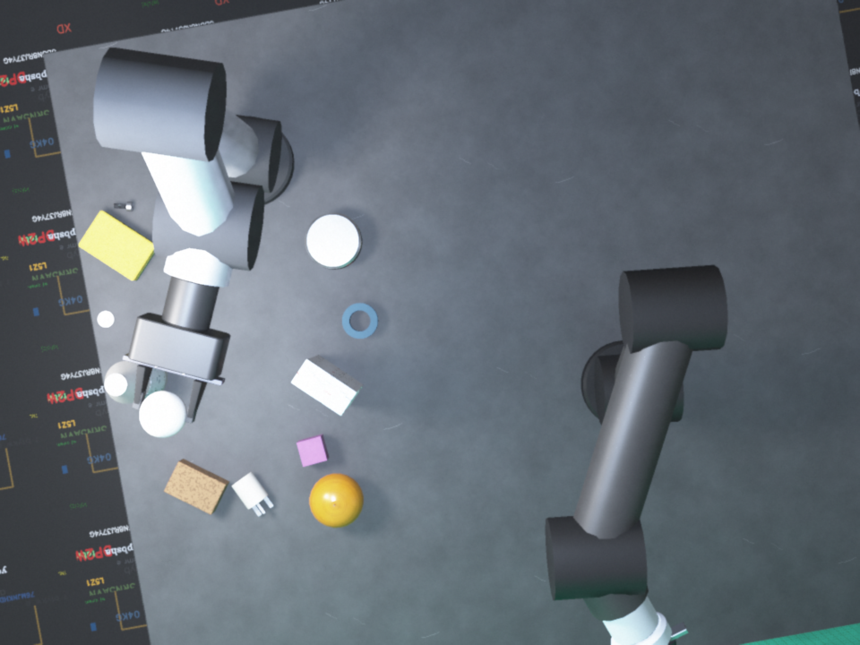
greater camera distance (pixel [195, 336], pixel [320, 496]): Pixel [320, 496]
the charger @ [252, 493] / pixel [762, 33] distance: 1.04 m
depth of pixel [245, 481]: 1.78 m
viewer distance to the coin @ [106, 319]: 1.81 m
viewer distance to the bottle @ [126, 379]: 1.63 m
